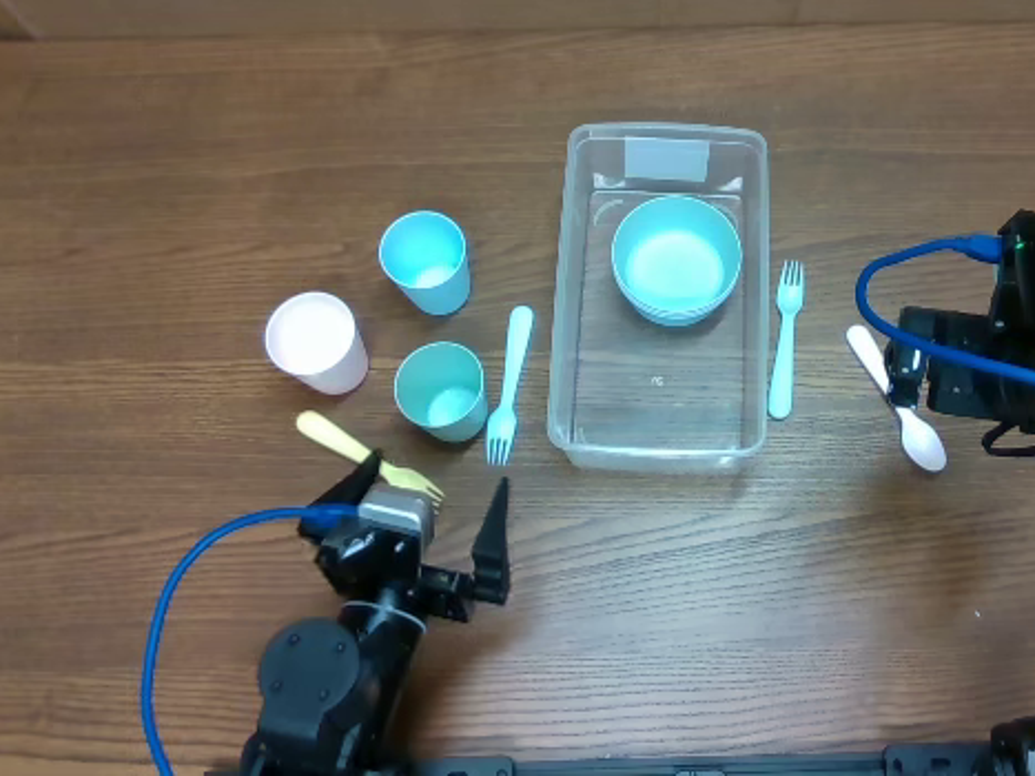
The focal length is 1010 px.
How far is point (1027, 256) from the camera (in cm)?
56.0
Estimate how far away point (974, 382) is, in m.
0.649
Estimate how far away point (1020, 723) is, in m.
0.713
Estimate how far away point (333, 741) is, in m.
0.583
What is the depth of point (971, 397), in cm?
65.0
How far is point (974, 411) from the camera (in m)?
0.651
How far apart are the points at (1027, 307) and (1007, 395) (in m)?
0.066
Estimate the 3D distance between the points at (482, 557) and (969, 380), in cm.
34.1
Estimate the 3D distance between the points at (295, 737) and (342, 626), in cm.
6.4
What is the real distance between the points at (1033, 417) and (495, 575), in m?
0.365
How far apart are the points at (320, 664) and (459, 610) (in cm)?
14.0
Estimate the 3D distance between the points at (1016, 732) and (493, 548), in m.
0.381
